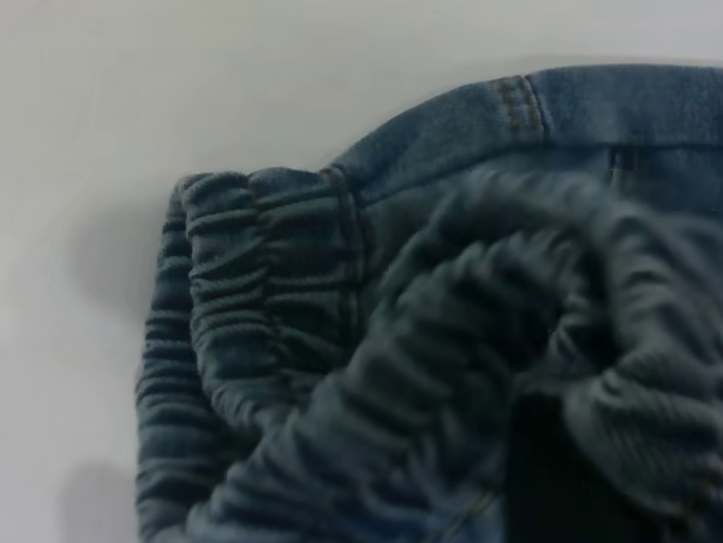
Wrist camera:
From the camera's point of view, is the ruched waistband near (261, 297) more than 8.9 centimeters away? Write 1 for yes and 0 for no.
1
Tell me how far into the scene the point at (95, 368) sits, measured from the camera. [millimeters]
193 millimeters.
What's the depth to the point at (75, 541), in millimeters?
188 millimeters.
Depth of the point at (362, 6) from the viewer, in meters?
0.221 meters.
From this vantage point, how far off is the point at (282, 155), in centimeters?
21.1 centimeters.
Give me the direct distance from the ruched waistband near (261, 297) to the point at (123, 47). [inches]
3.0 inches.
